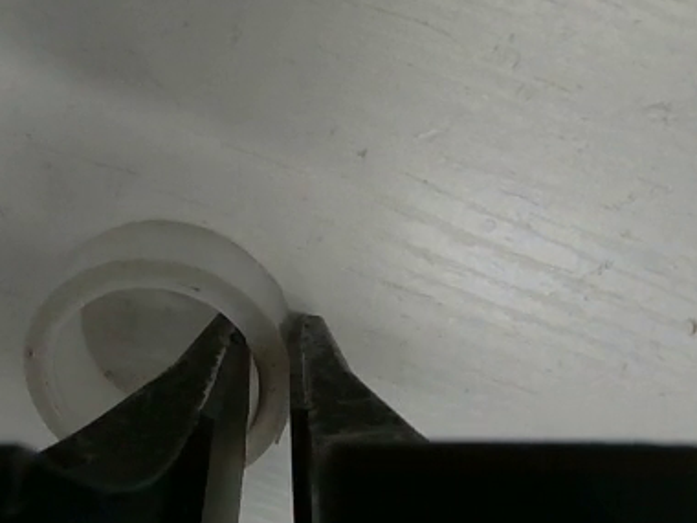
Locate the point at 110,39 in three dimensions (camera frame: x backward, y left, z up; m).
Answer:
(-0.128, 0.043, 0.041)

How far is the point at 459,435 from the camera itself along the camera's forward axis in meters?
0.17

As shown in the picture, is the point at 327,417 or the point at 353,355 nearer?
the point at 327,417

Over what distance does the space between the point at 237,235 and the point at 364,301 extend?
0.03 m

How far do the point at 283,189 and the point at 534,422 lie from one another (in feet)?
0.25

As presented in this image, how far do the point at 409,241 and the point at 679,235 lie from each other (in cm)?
5.4

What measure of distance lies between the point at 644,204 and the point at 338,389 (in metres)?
0.08

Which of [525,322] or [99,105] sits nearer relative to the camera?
[99,105]

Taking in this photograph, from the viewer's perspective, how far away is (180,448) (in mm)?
78

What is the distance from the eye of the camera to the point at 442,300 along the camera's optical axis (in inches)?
5.97

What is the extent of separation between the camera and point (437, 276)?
0.491 ft

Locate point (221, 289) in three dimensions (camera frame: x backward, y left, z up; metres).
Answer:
(-0.138, 0.025, -0.005)

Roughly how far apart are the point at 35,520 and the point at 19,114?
110 millimetres

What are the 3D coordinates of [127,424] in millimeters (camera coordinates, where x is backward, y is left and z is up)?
(-86, 27, -20)

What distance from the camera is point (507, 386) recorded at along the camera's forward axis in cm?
16.0

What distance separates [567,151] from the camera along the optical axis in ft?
0.46

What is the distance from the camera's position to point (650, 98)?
138 mm

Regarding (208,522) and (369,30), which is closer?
(208,522)

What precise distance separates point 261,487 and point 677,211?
0.11 meters

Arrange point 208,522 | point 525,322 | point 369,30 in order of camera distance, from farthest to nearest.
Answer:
point 525,322
point 369,30
point 208,522

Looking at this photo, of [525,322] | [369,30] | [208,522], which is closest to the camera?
[208,522]

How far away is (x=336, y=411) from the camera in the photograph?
0.09 m

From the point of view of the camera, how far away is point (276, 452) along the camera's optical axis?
6.44 inches
